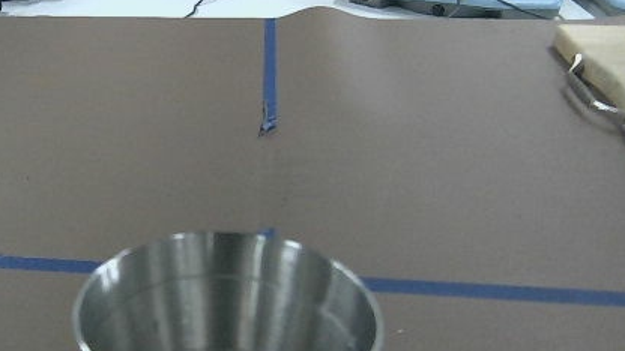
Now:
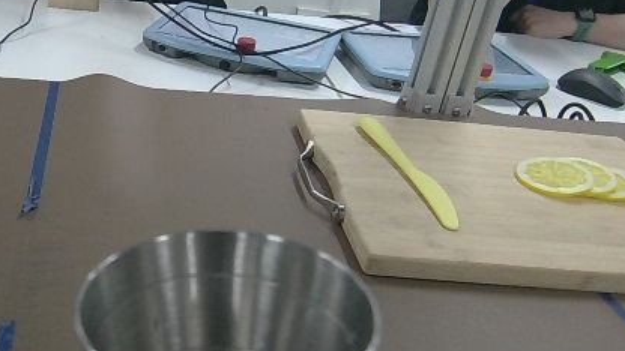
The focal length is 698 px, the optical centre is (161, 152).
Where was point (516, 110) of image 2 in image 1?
out of view
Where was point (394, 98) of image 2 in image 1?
out of view
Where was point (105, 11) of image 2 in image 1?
out of view
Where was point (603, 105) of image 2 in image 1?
out of view
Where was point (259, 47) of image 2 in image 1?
out of view
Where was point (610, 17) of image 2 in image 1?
out of view
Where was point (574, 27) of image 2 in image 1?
out of view
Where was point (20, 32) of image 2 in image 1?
out of view
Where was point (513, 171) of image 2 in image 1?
out of view
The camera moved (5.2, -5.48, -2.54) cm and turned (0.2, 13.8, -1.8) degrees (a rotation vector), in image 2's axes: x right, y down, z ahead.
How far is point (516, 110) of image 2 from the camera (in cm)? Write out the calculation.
Same point in image 1: out of view, so can't triangulate
Estimated depth ~ 105.4 cm
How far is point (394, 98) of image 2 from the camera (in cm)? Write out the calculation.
Same point in image 1: out of view, so can't triangulate
Estimated depth ~ 105.1 cm
